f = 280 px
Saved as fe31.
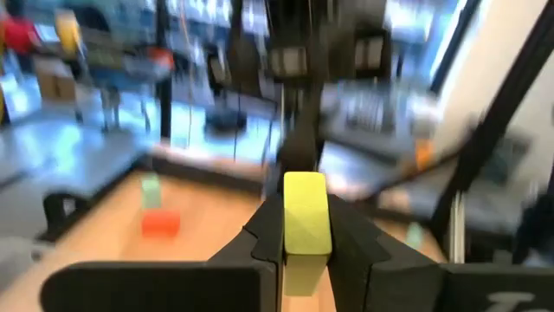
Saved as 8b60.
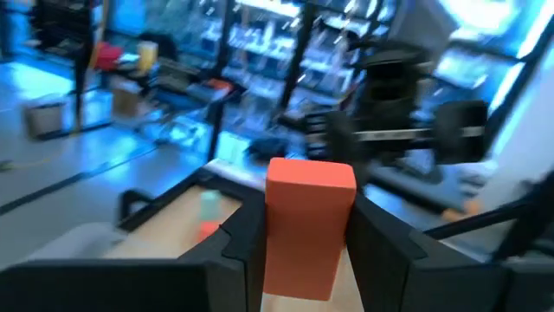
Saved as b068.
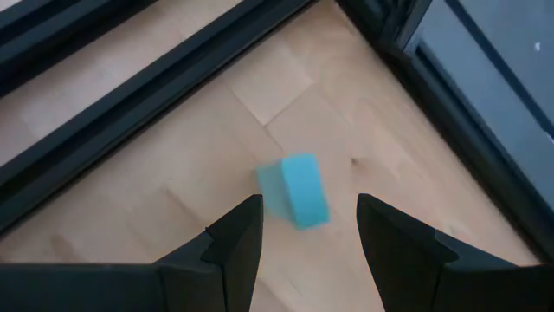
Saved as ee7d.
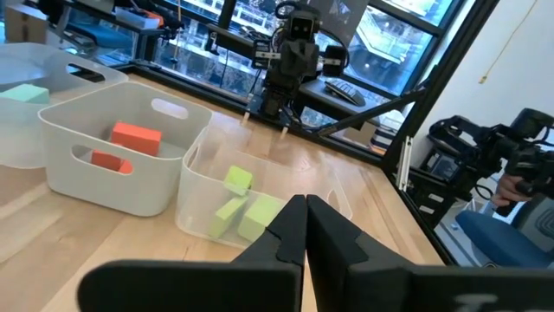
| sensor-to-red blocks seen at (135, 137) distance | 36.3cm. |
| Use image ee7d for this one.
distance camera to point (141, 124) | 43.6cm. |
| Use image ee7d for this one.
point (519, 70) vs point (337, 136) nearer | Point (337, 136). |
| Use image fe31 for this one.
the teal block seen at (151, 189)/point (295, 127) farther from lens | Point (295, 127). |
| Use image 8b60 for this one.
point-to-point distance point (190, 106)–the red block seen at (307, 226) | 305.5cm. |
